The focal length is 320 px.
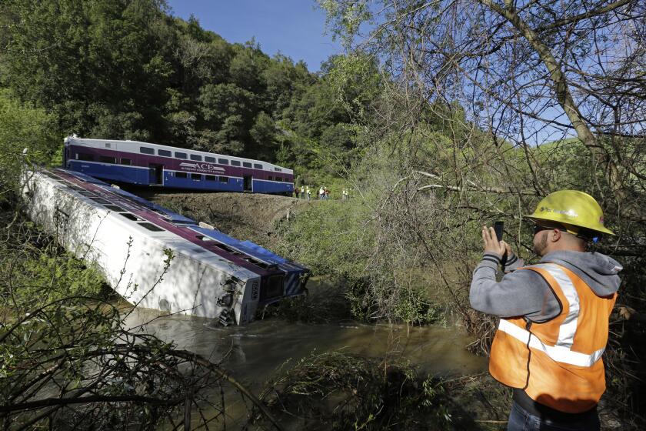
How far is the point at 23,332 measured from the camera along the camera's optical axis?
2.06m

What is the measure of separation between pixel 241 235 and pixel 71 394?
1454 centimetres

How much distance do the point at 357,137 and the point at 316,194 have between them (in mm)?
24118

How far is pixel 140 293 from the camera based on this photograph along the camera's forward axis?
725cm

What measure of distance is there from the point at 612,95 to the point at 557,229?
2094mm

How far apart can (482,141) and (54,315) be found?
3.71 m

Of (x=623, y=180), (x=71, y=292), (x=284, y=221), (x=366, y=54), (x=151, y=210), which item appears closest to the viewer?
(x=623, y=180)

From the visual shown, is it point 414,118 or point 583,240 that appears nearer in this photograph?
point 583,240

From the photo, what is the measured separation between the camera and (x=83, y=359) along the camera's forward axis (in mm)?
1911

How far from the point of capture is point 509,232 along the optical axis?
4137 millimetres

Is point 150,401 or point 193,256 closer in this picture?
point 150,401

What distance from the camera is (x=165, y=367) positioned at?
2.26m

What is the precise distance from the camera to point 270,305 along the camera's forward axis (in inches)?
293

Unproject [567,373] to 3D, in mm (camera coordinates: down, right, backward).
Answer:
(787, 1219, -1616)

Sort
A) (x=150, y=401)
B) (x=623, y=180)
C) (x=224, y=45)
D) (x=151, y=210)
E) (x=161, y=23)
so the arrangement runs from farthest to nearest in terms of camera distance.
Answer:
1. (x=224, y=45)
2. (x=161, y=23)
3. (x=151, y=210)
4. (x=623, y=180)
5. (x=150, y=401)

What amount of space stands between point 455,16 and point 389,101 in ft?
3.67

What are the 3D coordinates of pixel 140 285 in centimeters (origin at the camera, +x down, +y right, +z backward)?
(152, -398, -707)

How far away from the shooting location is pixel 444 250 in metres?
4.02

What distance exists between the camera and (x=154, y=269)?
6996mm

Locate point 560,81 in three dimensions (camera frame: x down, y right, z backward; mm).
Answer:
(-1222, 2161, -2957)

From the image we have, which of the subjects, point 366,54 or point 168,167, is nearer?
point 366,54

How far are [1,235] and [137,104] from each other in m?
26.2

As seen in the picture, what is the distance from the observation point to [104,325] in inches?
96.7
